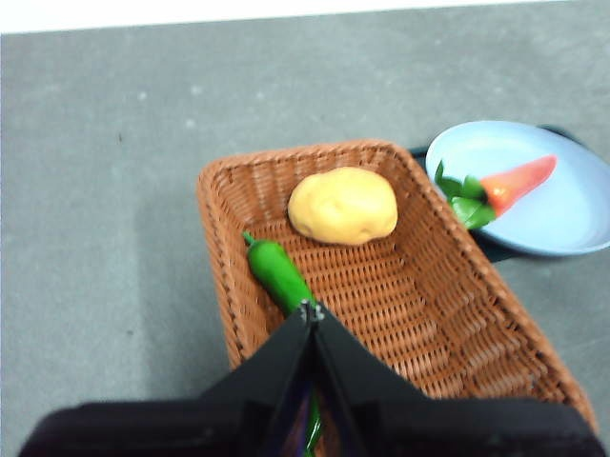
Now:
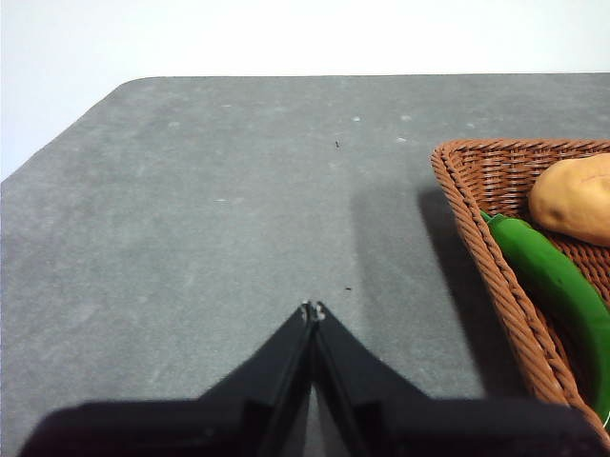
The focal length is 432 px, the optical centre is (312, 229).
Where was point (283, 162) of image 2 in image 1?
[58, 173]
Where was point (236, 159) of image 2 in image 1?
[1, 176]
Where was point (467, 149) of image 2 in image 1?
[232, 168]
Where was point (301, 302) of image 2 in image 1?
[82, 360]
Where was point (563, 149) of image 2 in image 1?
[317, 155]
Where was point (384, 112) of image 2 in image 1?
[173, 84]
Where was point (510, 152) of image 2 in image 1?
[273, 164]
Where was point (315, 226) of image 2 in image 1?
[95, 259]
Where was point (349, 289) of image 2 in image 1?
[131, 334]
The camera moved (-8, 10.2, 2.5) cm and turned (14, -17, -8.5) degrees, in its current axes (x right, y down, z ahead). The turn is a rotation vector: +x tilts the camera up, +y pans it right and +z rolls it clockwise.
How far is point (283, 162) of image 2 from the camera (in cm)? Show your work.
Match in image 1: (58, 173)
Lens distortion: small
Corrected for the turn = (58, 173) rotated by (-14, 17, 8.5) degrees = (212, 256)
Disparity in y = 256 − 162 = 94 px
Pixels from centre = 256 − 229 = 27 px
Depth = (focal length × move down − pixels from centre × move ahead) ÷ disparity = (432 × 10.2 − 27 × 2.5) ÷ 94 = (4406.4 − 67.5) ÷ 94 = 4338.9 ÷ 94 = 46.2 cm
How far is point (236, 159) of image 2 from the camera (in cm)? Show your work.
Match in image 1: (1, 176)
Lens distortion: small
Corrected for the turn = (1, 176) rotated by (-14, 17, 8.5) degrees = (169, 252)
Disparity in y = 252 − 159 = 93 px
Pixels from centre = 252 − 229 = 23 px
Depth = (focal length × move down − pixels from centre × move ahead) ÷ disparity = (432 × 10.2 − 23 × 2.5) ÷ 93 = (4406.4 − 57.5) ÷ 93 = 4348.9 ÷ 93 = 46.8 cm
